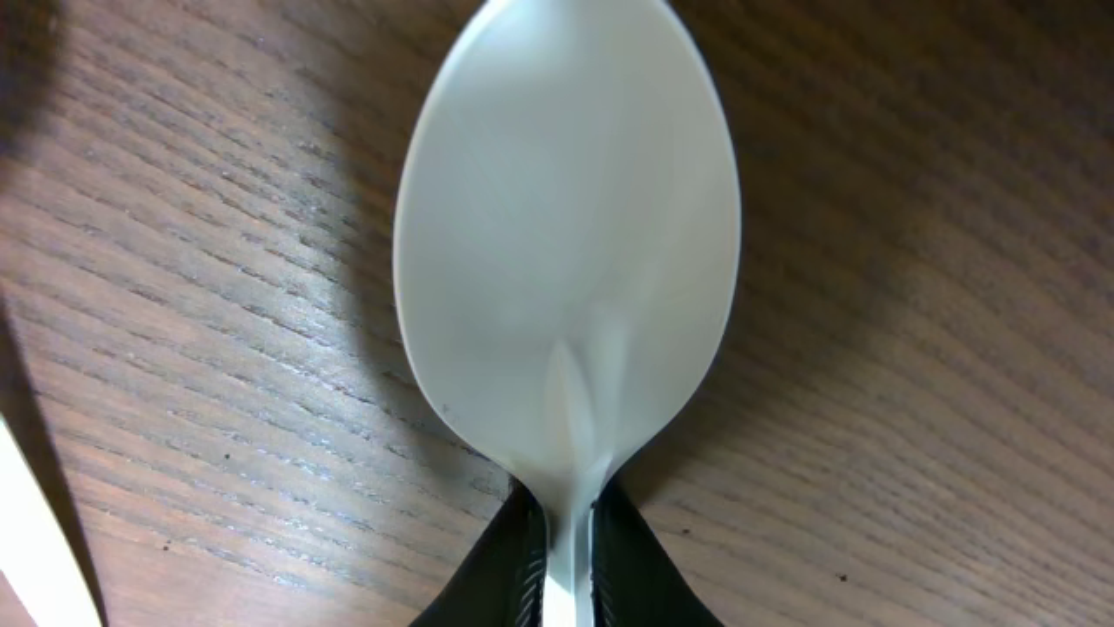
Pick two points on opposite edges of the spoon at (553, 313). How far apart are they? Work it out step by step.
Physical size: about 4.3 cm
Opposite edges: (399, 313), (726, 313)
Size in pixels = 726 - 399 = 327 px
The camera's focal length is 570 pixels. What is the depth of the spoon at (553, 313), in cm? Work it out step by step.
Depth = focal length * physical size / size in pixels = 570 * 4.3 / 327 = 7.5 cm
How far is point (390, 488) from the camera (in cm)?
9.4
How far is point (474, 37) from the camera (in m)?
0.060
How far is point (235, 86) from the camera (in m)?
0.062
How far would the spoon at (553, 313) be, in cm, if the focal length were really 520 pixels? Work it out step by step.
Depth = focal length * physical size / size in pixels = 520 * 4.3 / 327 = 6.8 cm
